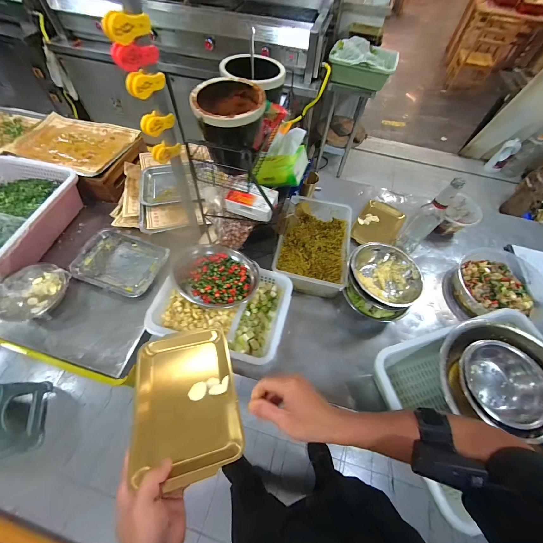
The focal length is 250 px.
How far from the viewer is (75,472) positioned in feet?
3.528

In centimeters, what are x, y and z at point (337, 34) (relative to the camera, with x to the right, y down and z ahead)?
(39.9, -143.5, 152.6)

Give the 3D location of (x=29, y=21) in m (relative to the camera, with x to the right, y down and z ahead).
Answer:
(-1.400, -1.451, 1.463)

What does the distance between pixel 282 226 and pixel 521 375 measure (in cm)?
62.4

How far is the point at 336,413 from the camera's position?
0.322m

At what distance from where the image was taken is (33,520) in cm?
96.2

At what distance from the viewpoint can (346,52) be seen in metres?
1.384

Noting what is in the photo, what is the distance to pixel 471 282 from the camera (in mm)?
704

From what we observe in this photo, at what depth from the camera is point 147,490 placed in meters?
0.283

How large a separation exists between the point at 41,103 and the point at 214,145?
2.210 m

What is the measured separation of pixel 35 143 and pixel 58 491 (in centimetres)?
134.2

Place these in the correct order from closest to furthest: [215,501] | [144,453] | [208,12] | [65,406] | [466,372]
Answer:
[144,453] < [466,372] < [215,501] < [65,406] < [208,12]

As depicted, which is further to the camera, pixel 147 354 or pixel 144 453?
pixel 147 354

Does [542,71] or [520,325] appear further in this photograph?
[542,71]

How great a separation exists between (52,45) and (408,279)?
2.293m

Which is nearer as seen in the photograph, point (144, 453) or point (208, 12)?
point (144, 453)

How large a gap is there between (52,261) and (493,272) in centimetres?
126.2

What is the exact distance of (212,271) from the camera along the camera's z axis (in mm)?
584

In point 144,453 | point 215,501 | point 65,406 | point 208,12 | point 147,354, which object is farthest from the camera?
point 208,12

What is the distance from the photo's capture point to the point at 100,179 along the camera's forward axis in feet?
2.546

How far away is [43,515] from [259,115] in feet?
5.217

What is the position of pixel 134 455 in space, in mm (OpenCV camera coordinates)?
(-173, 232, 318)

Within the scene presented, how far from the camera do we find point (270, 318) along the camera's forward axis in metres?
0.649
